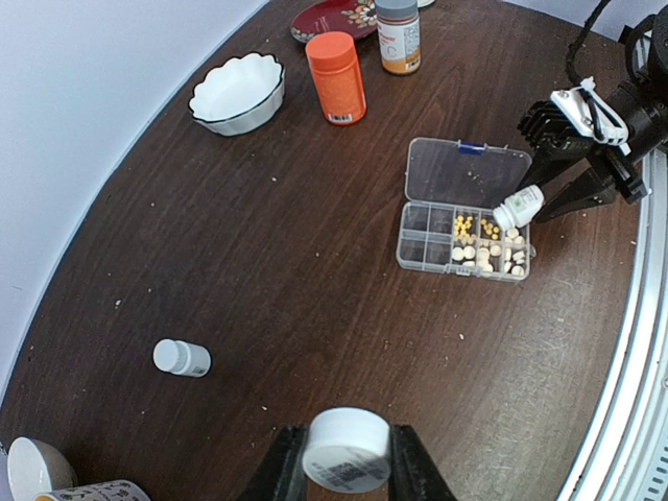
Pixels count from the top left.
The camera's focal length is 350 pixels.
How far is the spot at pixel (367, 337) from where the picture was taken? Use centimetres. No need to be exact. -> 32
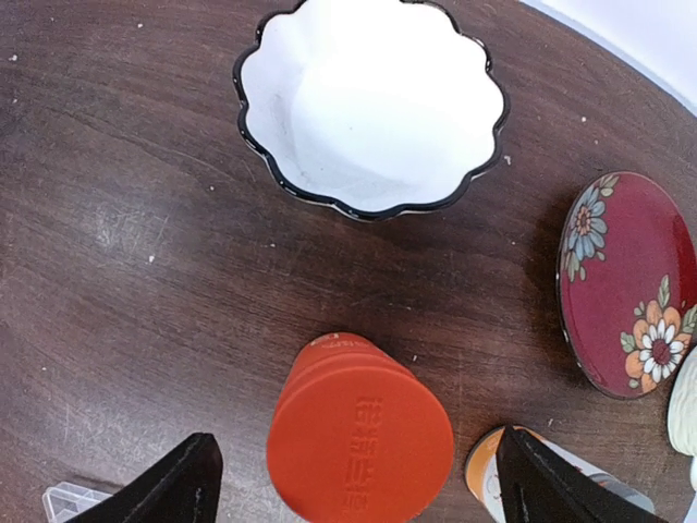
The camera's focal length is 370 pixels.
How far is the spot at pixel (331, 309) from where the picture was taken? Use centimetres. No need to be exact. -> 20
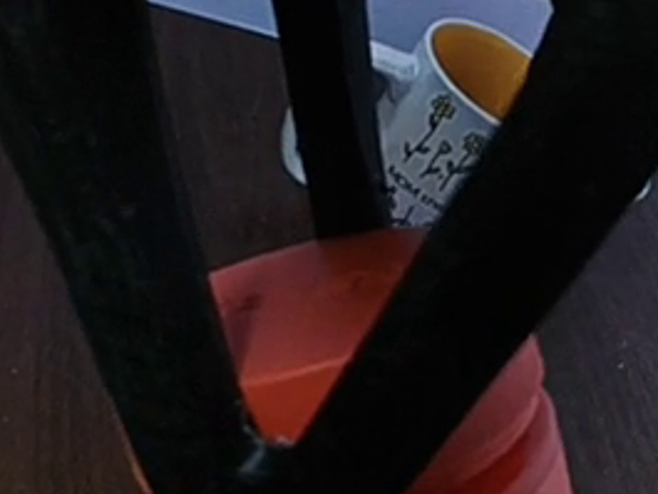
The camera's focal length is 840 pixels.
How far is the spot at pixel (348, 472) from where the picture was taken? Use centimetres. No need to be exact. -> 7
